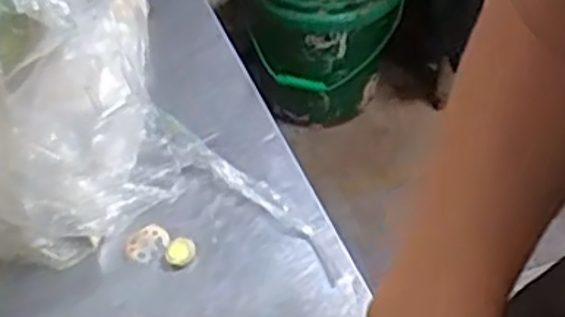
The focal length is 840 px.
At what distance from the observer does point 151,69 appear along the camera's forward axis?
0.768 m

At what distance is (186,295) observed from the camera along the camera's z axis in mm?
637

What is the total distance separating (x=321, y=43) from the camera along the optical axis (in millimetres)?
1505

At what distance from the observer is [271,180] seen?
0.703m

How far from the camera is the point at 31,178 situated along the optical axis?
0.531m

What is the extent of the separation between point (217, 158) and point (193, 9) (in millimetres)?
204

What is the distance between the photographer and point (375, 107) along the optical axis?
169.1cm

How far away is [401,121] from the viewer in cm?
172.0

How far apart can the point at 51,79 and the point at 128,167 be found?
9.1 cm

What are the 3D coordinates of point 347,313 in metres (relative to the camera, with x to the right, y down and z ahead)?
(0.048, 0.115, 0.630)

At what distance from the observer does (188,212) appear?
687mm

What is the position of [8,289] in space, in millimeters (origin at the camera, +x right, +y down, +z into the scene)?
(-220, 106, 654)

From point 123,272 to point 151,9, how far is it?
0.980 feet

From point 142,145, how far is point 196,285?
11.9 centimetres

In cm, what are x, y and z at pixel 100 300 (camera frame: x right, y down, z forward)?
(-14.0, 10.9, 63.1)

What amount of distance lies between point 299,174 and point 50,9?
26.3 centimetres

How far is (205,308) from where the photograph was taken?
63.0 centimetres

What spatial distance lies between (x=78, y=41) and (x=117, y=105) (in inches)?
2.38
